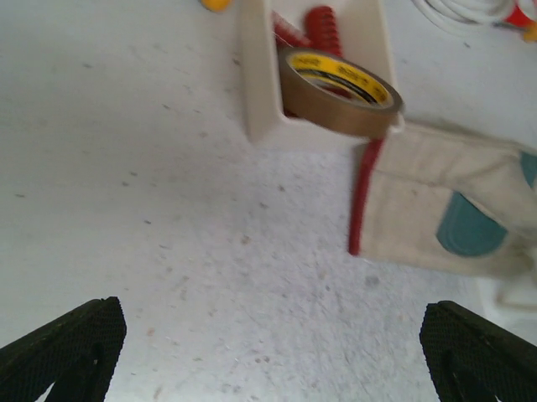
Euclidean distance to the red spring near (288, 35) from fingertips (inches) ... 10.0
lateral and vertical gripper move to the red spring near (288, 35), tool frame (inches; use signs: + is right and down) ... [0.3, -3.2]
